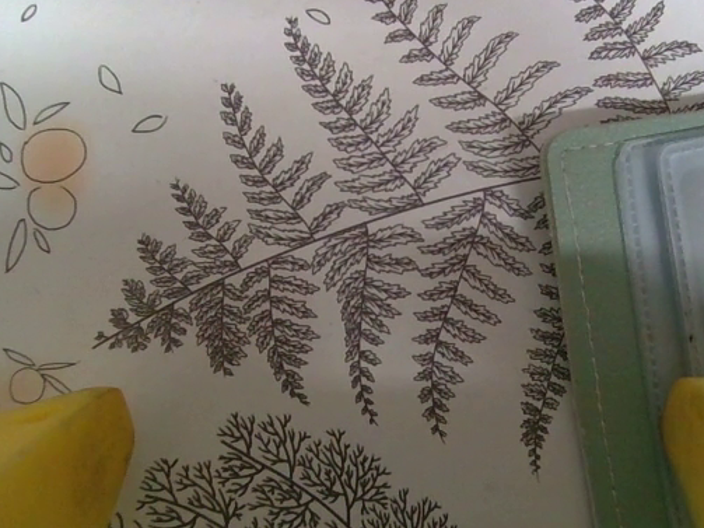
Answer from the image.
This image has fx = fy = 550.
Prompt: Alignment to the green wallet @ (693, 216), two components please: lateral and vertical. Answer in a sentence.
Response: Adjust 5.3 centimeters right and 2.8 centimeters up.

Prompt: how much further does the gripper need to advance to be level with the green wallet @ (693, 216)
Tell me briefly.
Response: Looks like 1.8 centimeters.

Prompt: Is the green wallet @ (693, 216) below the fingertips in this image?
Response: No.

